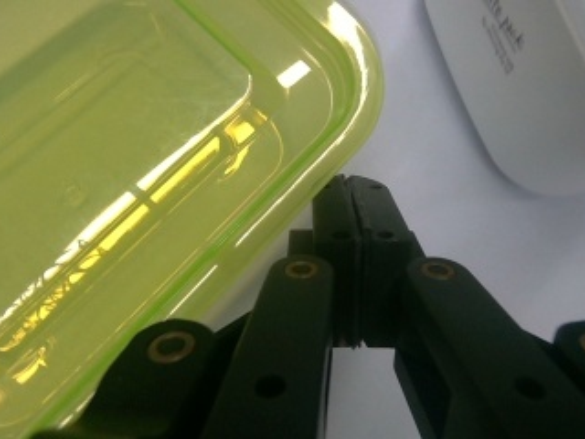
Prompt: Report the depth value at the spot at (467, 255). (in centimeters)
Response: 13.7 cm

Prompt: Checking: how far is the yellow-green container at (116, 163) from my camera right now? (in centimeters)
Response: 13.1 cm

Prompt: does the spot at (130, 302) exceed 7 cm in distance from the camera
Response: Yes

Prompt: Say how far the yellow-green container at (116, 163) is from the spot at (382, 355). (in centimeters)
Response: 10.6 cm

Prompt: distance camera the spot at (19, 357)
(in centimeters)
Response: 10.4 cm

